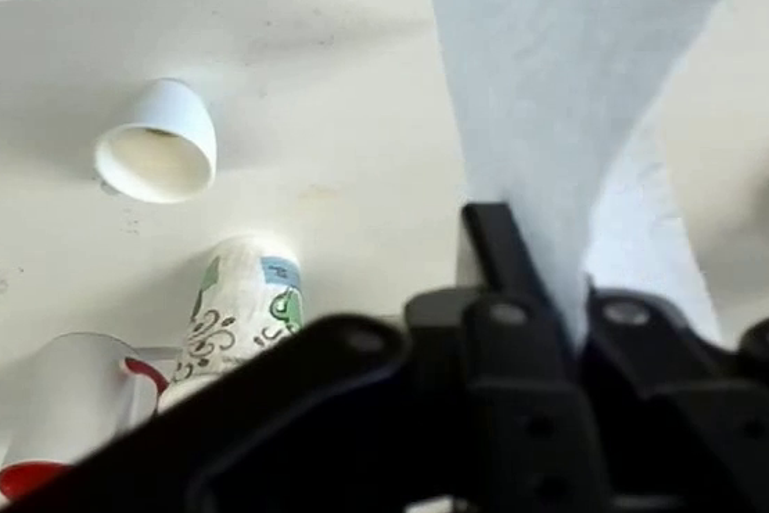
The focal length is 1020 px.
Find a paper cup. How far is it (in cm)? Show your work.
Pixel: (154, 150)
Edge pixels: (121, 192), (206, 107)
Apparent span = sqrt((206 - 121)^2 + (192 - 107)^2) = 120 px
Actual span: about 6.6 cm
Distance = focal length * actual span / apparent span = 1020 * 6.6 / 120 = 56.1 cm
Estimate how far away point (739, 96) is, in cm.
53.2
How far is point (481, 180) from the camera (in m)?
0.174
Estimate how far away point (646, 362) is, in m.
0.117
